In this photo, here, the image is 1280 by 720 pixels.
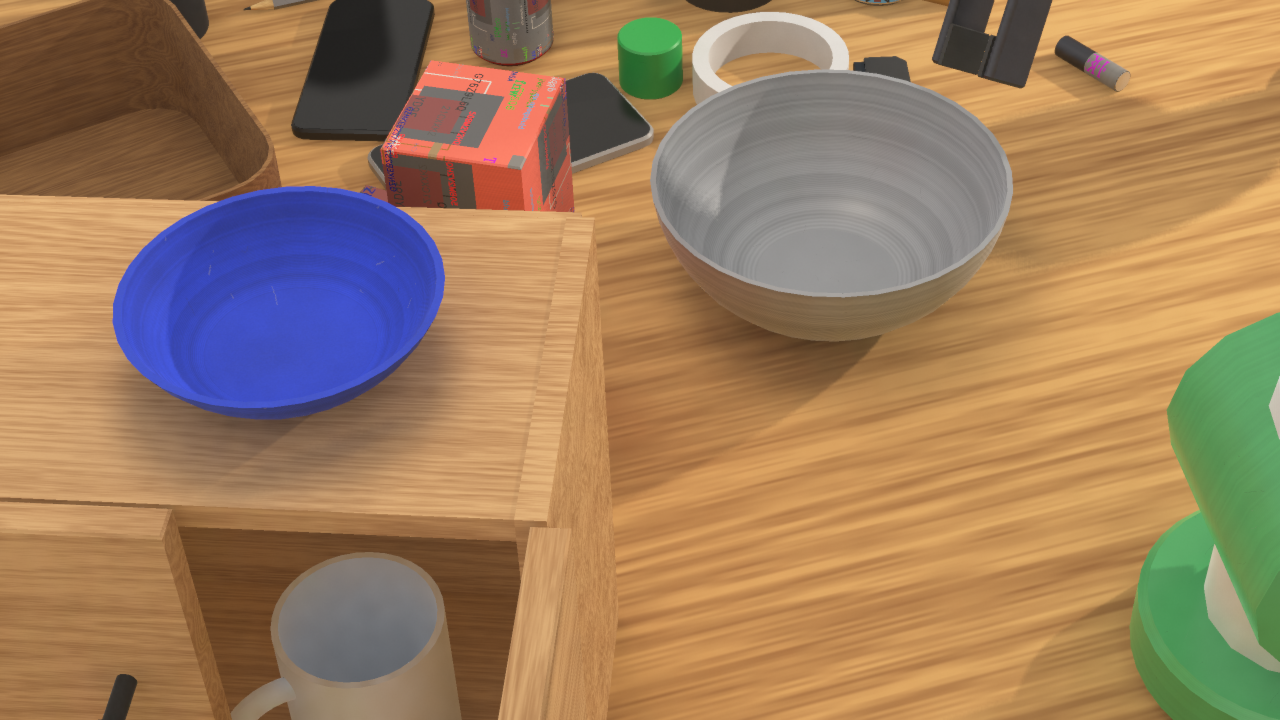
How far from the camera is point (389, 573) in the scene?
2.853ft

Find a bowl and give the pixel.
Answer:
[830,201]

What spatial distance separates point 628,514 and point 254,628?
19.1 cm

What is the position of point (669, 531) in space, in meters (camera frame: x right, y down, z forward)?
(0.015, 0.084, 1.006)

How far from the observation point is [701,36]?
126.6 centimetres

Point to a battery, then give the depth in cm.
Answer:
[1092,63], 125.4 cm

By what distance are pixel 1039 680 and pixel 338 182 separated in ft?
1.71

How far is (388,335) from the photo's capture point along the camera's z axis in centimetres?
74.5

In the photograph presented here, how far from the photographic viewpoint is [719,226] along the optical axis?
45.07 inches

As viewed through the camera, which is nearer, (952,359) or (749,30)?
(952,359)

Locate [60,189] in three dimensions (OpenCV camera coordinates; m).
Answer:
(-0.343, -0.101, 1.211)

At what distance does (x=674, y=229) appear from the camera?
1057mm

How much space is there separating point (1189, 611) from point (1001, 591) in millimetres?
93

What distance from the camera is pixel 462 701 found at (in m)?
0.92

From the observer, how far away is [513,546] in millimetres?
941

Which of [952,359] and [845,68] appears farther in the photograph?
[845,68]

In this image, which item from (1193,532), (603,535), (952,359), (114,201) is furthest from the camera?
(952,359)

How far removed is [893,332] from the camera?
1104mm

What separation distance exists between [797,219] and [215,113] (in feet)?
1.13
